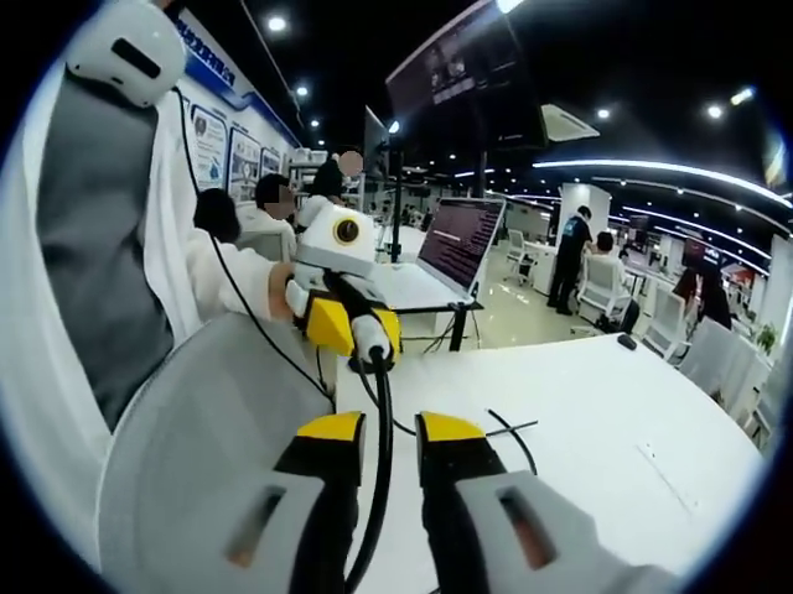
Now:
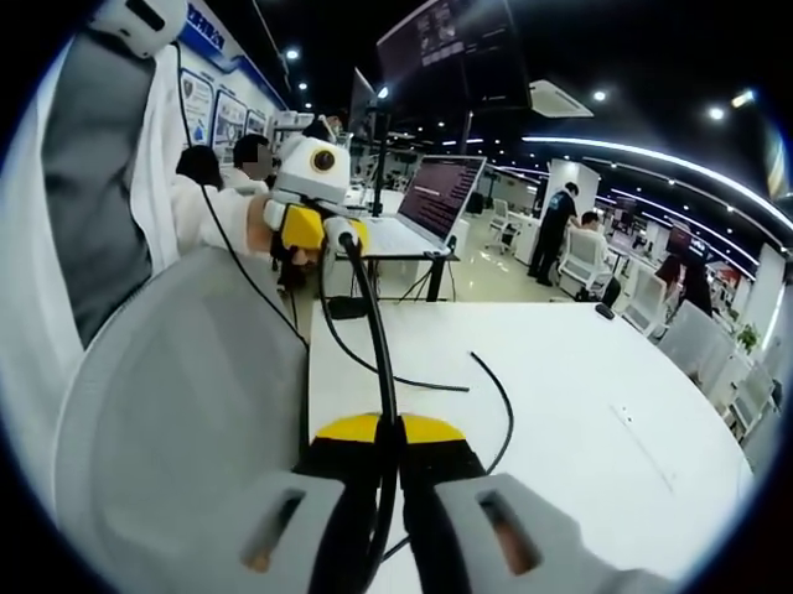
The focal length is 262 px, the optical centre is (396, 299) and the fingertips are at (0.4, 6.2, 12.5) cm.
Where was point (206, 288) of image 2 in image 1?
[229, 355]
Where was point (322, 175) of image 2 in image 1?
[346, 246]
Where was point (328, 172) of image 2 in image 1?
[353, 243]
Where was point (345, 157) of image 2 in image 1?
[369, 227]
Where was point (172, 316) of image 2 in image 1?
[198, 388]
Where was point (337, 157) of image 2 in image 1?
[361, 226]
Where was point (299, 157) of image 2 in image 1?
[321, 226]
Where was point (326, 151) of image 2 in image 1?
[349, 220]
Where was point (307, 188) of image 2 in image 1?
[331, 261]
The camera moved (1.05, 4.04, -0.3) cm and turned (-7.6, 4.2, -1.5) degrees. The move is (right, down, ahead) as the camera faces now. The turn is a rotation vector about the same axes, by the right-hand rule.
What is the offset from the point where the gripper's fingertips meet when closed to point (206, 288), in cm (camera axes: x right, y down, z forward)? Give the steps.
In image 1: (229, 355)
Lens distortion: too large to triangulate
Estimated depth ≈ 24.3 cm
Right of the camera ≈ -21.8 cm
Down from the camera ≈ -1.2 cm
From the fingertips = (right, down, depth) - fingertips = (-21.8, -1.2, 24.3) - (0.4, 6.2, 12.5) = (-22.2, -7.4, 11.8) cm
Is that point where the fingertips would close? no
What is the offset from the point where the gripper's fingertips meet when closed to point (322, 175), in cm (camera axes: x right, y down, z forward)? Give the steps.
In image 1: (346, 246)
Lens distortion: too large to triangulate
Estimated depth ≈ 22.6 cm
Right of the camera ≈ -7.1 cm
Down from the camera ≈ -12.1 cm
From the fingertips = (right, down, depth) - fingertips = (-7.1, -12.1, 22.6) - (0.4, 6.2, 12.5) = (-7.5, -18.3, 10.1) cm
Is that point where the fingertips would close? no
